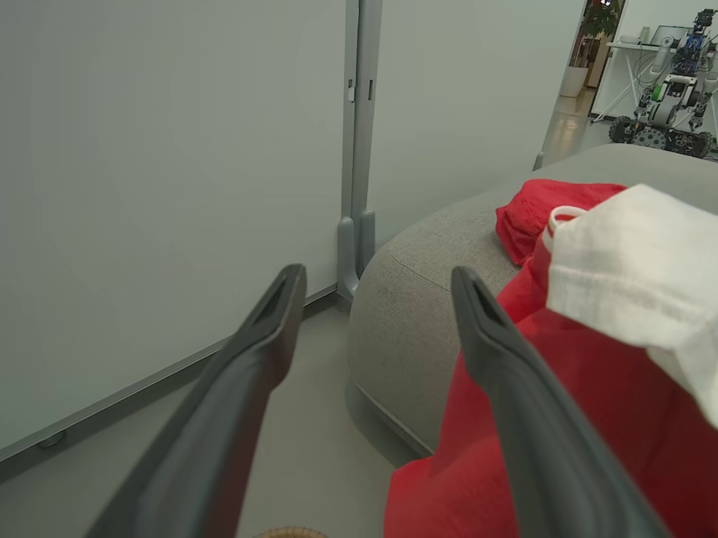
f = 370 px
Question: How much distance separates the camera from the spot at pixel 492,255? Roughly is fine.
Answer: Measured from the camera, the spot at pixel 492,255 is 43 centimeters away.

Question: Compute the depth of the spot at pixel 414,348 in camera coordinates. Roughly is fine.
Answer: The spot at pixel 414,348 appears at a camera distance of 43 centimeters.

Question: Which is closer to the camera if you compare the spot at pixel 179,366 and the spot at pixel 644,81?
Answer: Of the spot at pixel 644,81 and the spot at pixel 179,366, the one nearer the lens is the spot at pixel 179,366.

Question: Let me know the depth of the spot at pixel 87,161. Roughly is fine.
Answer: From the viewpoint of this photo, the spot at pixel 87,161 is 41 centimeters away.

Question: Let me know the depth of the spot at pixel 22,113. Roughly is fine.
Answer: Seen from the camera, the spot at pixel 22,113 lies at a depth of 35 centimeters.

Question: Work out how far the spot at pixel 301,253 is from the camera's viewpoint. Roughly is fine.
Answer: The depth of the spot at pixel 301,253 is 71 centimeters.

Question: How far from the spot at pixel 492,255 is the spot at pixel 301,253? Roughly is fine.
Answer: The vector from the spot at pixel 301,253 to the spot at pixel 492,255 has a length of 39 centimeters.

